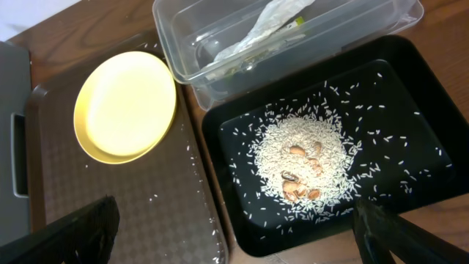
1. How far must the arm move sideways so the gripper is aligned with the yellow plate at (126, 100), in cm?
17.7 cm to the left
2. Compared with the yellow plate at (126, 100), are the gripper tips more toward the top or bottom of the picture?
Bottom
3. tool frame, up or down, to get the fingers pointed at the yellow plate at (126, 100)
Down
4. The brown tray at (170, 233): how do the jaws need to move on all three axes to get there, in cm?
8.6 cm to the left, 19.3 cm down, 16.6 cm forward
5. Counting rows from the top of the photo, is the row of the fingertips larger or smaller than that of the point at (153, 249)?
Smaller
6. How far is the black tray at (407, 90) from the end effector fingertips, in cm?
Around 30.7 cm
